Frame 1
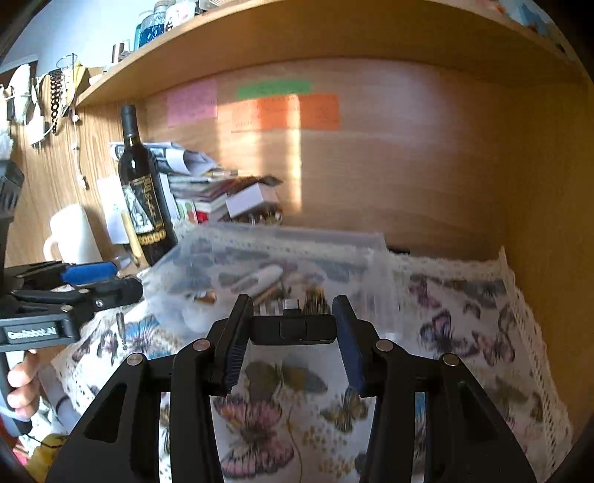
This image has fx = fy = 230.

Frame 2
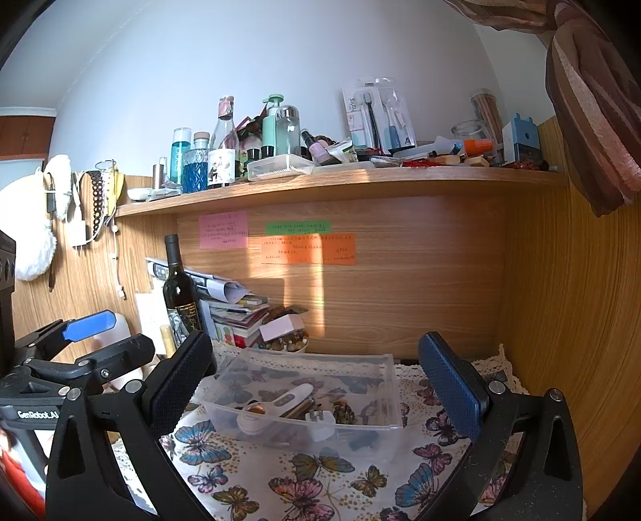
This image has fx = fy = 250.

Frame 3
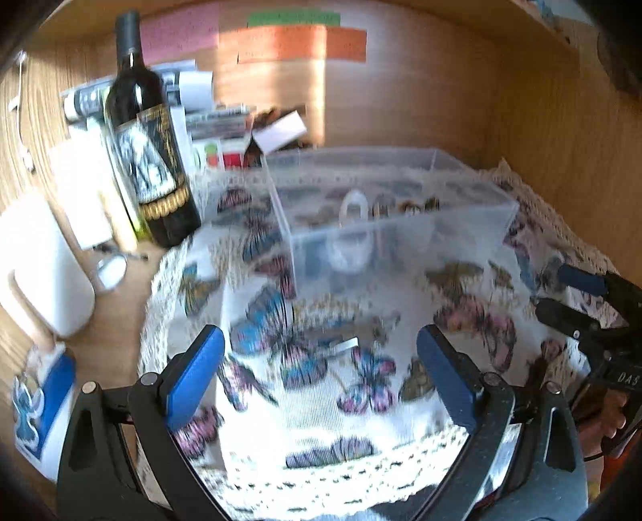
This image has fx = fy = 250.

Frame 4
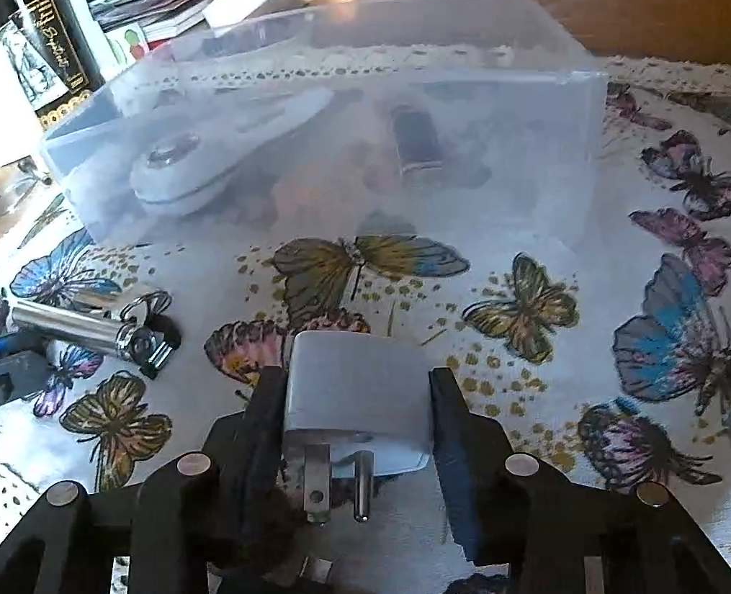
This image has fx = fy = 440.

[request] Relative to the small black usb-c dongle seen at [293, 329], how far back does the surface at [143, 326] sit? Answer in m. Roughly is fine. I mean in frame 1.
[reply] 0.11 m
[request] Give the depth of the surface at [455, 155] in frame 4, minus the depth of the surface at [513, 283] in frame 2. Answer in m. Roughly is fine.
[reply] -0.18 m
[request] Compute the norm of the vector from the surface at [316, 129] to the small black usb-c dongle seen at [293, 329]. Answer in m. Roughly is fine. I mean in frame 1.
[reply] 0.32 m
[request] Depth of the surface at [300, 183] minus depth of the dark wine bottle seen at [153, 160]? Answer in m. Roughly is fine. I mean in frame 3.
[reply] 0.15 m
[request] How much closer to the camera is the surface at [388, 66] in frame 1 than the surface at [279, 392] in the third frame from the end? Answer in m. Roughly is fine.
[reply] 0.12 m
